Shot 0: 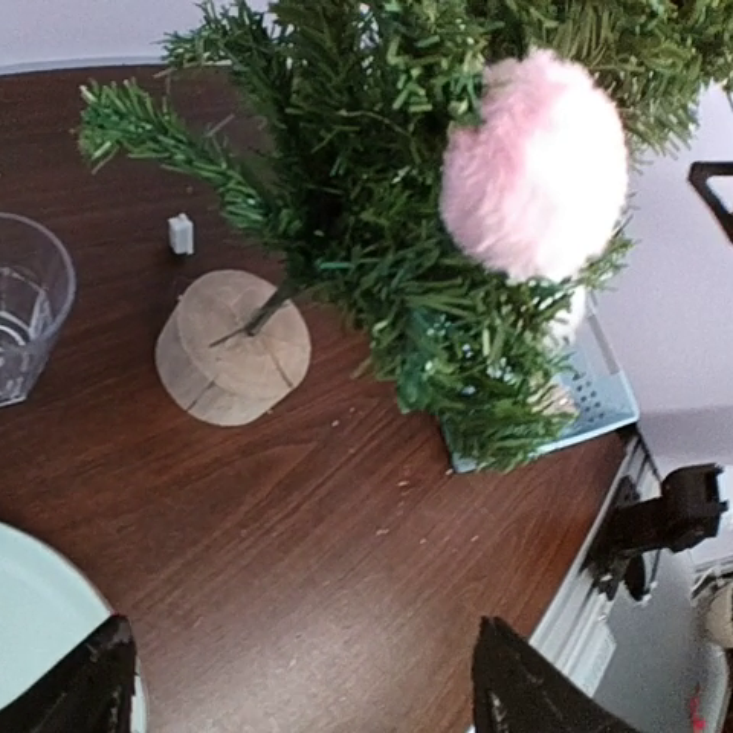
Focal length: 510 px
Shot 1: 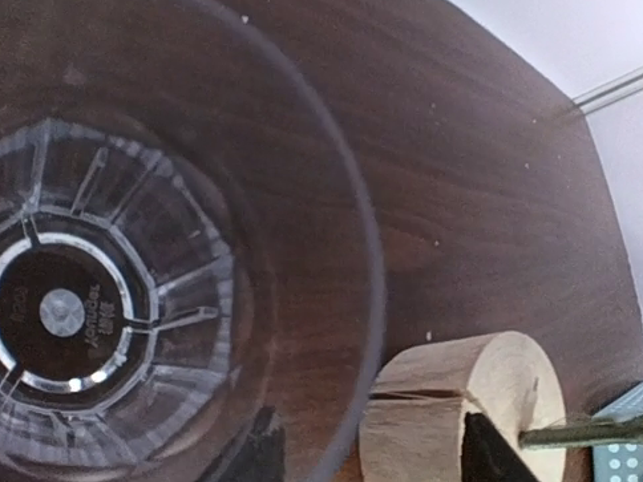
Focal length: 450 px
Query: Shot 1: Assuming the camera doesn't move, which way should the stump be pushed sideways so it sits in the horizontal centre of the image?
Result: left
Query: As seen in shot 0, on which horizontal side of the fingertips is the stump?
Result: left
